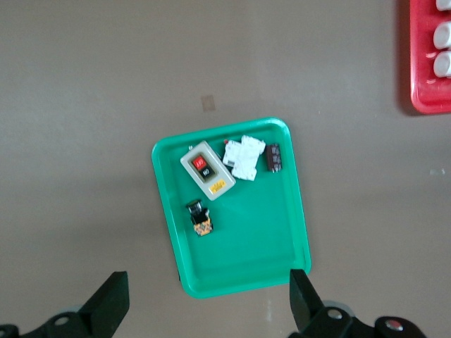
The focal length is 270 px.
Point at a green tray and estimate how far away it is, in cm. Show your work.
Pixel: (257, 241)
Edges: (217, 128), (248, 289)
Size in the image = √((248 - 217)² + (289 - 128)²) = 164 px
Actual size ≈ 32.9 cm
Depth = focal length × actual size / size in the image = 270 × 32.9 / 164 = 54.2 cm
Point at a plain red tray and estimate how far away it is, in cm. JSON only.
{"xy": [430, 89], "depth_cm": 51.6}
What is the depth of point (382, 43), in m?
0.51
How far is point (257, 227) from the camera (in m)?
0.56
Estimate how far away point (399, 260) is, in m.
0.57
